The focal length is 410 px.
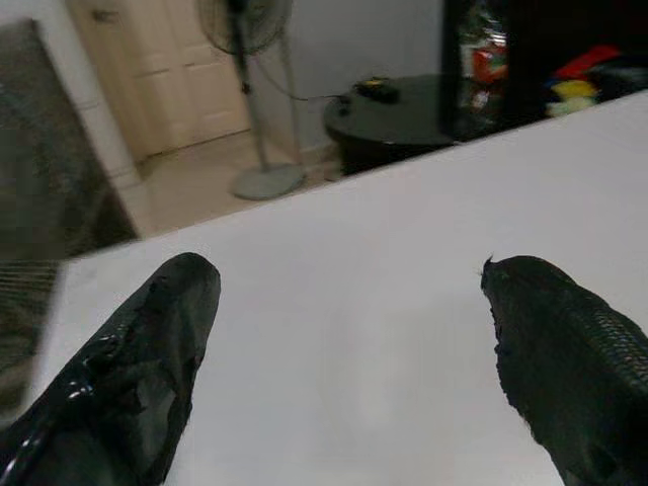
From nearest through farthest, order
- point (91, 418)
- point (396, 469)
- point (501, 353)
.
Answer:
point (91, 418), point (501, 353), point (396, 469)

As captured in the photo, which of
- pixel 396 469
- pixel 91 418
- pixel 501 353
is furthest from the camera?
pixel 396 469

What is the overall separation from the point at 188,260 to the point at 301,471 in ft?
0.44

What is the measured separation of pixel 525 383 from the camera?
8.0cm

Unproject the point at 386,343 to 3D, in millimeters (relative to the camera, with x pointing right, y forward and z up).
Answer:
(34, 229, -58)

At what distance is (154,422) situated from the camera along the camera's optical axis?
67mm

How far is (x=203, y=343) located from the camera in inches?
3.50

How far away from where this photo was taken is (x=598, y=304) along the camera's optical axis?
0.228 feet

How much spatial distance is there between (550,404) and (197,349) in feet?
0.22

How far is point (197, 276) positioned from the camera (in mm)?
87

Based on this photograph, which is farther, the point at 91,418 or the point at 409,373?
the point at 409,373

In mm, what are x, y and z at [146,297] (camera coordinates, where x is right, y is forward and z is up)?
(-32, 74, -11)

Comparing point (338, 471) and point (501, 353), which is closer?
point (501, 353)

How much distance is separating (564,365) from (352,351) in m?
0.17

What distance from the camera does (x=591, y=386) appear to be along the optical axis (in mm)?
63

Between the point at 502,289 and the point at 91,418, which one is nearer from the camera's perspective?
the point at 91,418

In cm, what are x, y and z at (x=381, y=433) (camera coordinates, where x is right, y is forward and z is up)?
(2.6, 19.0, -9.0)

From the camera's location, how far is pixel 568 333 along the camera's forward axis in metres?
0.07

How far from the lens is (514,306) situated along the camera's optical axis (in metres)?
0.09

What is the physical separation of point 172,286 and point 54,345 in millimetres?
241

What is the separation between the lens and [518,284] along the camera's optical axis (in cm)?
8.4
